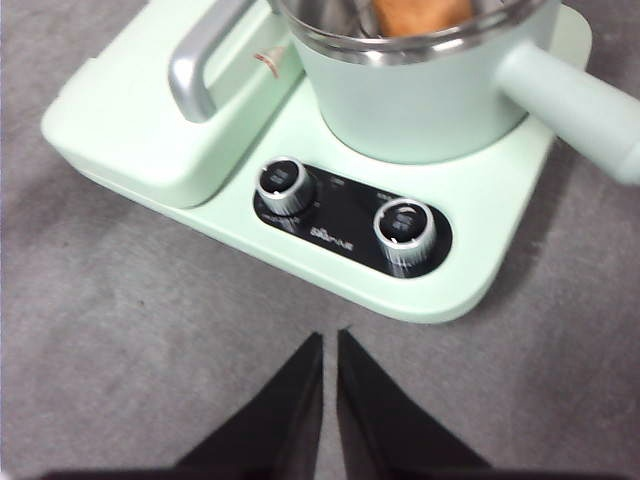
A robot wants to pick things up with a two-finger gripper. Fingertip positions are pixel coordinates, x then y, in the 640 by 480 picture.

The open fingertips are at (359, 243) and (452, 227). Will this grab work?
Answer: Yes

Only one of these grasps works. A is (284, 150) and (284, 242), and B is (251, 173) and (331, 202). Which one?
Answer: B

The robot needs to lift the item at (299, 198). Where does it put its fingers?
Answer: [[255, 163], [317, 227]]

